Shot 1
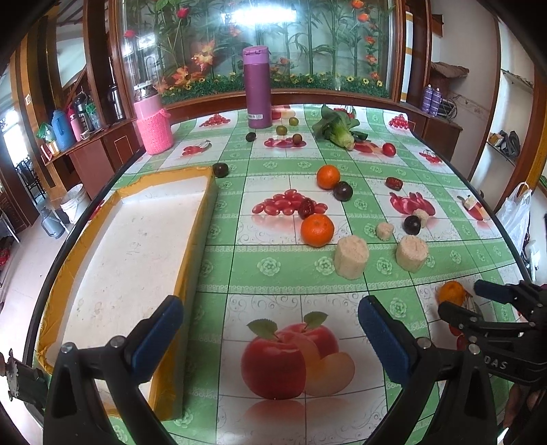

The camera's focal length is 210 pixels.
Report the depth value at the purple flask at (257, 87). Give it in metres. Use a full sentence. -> In this image, the depth of the purple flask at (257, 87) is roughly 0.406 meters.
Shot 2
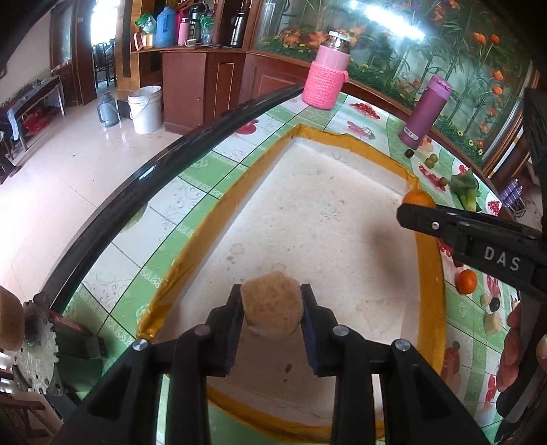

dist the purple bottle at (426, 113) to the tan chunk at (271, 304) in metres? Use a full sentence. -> A straight line from the purple bottle at (426, 113) to the tan chunk at (271, 304) would be 0.549 meters long.
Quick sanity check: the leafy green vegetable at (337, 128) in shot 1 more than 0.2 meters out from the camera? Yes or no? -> Yes
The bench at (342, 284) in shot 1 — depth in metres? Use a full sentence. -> The camera is separated from the bench at (342, 284) in shot 1 by 0.191 meters.
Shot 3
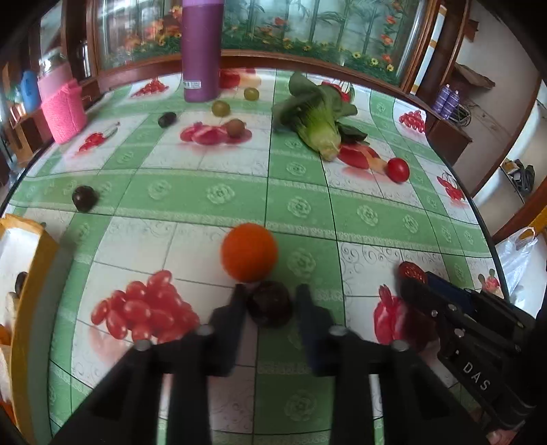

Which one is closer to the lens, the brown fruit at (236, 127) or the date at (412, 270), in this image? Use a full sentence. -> Checking the brown fruit at (236, 127) against the date at (412, 270), the one with less depth is the date.
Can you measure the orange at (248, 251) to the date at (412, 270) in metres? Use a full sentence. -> The date at (412, 270) lies at a distance from the orange at (248, 251) of about 0.129 meters.
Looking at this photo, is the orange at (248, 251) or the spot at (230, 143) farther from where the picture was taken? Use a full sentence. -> In this photo, of the orange at (248, 251) and the spot at (230, 143), the more distant one is the spot at (230, 143).
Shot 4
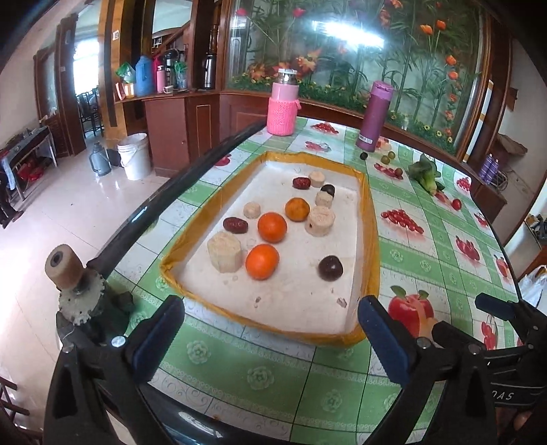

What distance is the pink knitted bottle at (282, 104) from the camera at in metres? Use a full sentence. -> The camera's distance to the pink knitted bottle at (282, 104) comes out to 0.447 meters.
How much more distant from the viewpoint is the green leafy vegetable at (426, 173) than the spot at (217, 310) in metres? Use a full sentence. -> How much farther the green leafy vegetable at (426, 173) is than the spot at (217, 310) from the camera: 0.278 meters.
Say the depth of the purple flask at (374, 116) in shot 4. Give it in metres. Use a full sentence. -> The camera is separated from the purple flask at (374, 116) in shot 4 by 0.464 meters.
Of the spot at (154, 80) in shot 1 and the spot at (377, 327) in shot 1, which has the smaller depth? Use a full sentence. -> Measured from the camera, the closer of the spot at (154, 80) in shot 1 and the spot at (377, 327) in shot 1 is the spot at (377, 327) in shot 1.
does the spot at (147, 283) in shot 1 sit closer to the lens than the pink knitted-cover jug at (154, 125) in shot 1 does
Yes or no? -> Yes
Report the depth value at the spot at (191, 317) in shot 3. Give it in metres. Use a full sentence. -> Measured from the camera, the spot at (191, 317) in shot 3 is 0.116 meters away.
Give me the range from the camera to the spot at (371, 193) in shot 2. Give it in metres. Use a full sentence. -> The spot at (371, 193) in shot 2 lies at roughly 0.247 meters from the camera.
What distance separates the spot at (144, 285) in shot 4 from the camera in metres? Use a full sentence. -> The camera is separated from the spot at (144, 285) in shot 4 by 0.191 meters.
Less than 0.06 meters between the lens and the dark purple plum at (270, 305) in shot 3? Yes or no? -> No
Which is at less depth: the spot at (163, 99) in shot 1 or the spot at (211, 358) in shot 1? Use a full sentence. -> Measured from the camera, the closer of the spot at (163, 99) in shot 1 and the spot at (211, 358) in shot 1 is the spot at (211, 358) in shot 1.
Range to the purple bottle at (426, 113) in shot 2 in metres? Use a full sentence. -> The purple bottle at (426, 113) in shot 2 appears at a camera distance of 0.333 meters.
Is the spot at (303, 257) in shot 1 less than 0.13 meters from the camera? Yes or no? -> No
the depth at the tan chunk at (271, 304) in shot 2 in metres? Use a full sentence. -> Along the camera's viewing axis, the tan chunk at (271, 304) in shot 2 is 0.095 meters out.
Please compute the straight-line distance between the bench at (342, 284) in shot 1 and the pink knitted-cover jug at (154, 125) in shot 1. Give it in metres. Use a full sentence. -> A straight line from the bench at (342, 284) in shot 1 to the pink knitted-cover jug at (154, 125) in shot 1 would be 0.483 meters long.
